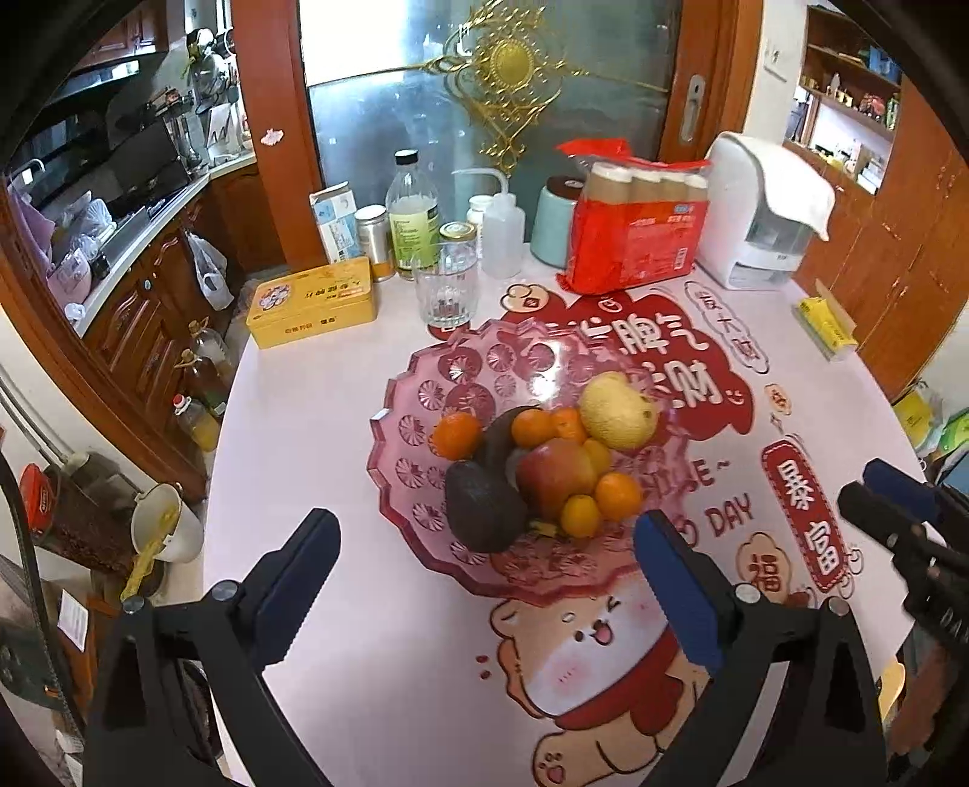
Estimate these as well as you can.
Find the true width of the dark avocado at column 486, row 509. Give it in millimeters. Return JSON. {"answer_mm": 59}
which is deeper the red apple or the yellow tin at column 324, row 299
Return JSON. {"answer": "yellow tin"}
